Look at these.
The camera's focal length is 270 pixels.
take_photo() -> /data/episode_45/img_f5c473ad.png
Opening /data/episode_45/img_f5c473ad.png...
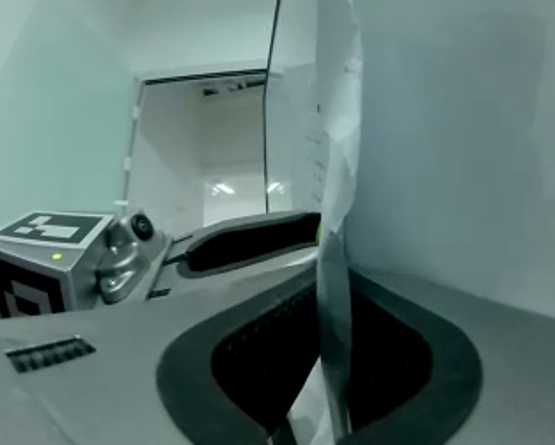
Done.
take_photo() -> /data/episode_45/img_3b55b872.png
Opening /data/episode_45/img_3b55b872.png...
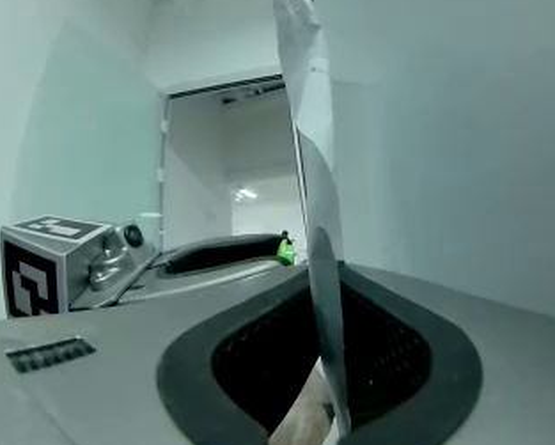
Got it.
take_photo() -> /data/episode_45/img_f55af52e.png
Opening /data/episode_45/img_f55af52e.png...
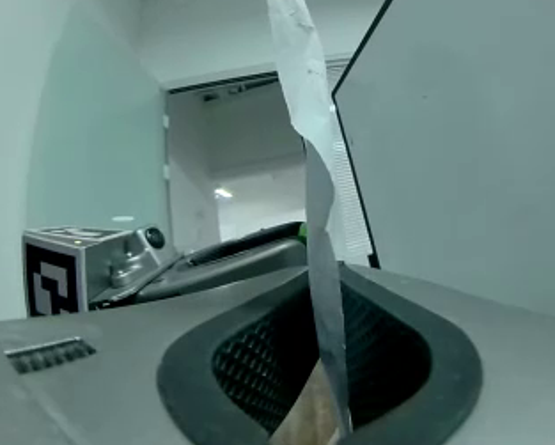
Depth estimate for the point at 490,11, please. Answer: 0.2 meters
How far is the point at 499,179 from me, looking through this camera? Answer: 0.3 meters
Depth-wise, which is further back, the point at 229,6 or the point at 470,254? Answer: the point at 229,6
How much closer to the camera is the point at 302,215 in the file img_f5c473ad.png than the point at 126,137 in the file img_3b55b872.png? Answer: 1.2 meters
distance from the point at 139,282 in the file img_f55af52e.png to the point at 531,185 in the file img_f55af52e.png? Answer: 0.4 meters
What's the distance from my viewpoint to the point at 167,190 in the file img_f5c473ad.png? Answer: 2.6 meters
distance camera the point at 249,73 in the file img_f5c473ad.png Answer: 1.5 meters
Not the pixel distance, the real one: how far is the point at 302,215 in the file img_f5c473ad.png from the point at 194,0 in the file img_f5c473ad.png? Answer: 2.2 meters
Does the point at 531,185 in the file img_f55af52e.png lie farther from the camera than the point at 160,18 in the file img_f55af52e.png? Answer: no
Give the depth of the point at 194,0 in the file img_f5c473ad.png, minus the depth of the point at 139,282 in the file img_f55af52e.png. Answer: 1.4 meters
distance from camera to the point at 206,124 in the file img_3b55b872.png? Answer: 3.0 meters
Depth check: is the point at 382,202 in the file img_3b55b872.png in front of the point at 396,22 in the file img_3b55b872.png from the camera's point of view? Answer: no
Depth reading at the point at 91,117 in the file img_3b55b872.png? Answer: 1.2 meters
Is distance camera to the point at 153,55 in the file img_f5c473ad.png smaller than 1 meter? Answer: no
